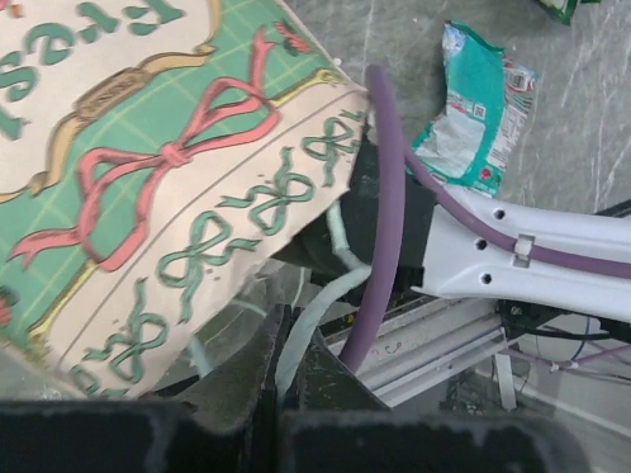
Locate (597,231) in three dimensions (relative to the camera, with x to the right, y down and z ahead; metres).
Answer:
(0.130, -0.002, 0.227)

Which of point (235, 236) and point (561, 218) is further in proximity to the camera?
point (561, 218)

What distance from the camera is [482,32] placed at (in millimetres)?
516

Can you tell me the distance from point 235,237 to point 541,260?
0.150 meters

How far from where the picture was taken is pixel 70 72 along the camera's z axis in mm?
172

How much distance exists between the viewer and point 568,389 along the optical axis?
1.031 meters

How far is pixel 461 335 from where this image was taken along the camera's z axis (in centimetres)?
53.0

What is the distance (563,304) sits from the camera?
0.761ft

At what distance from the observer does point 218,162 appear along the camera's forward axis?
0.591 ft

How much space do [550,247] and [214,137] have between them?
0.165m

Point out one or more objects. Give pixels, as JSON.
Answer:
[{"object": "purple cable", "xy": [388, 216]}]

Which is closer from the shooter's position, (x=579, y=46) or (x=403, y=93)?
(x=403, y=93)

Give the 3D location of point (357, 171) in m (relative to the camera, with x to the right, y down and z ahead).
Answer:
(0.017, -0.026, 0.200)

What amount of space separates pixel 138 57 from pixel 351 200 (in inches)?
3.73

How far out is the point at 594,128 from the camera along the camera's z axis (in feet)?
2.007

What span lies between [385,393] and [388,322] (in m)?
0.072

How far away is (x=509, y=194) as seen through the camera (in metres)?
0.550

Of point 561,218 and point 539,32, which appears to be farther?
point 539,32
